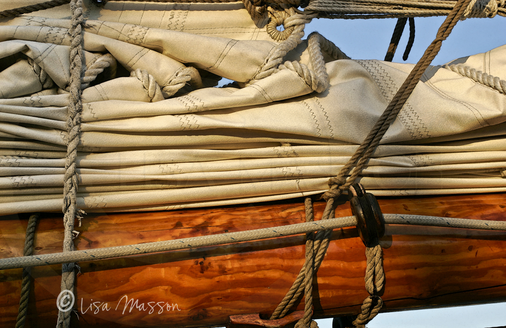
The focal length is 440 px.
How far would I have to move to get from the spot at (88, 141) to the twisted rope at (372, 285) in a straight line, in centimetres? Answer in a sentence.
That's roughly 63.0 cm.
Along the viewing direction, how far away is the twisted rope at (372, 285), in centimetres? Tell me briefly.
87.6 cm.
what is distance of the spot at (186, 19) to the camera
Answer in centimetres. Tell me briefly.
104.6 cm, roughly.
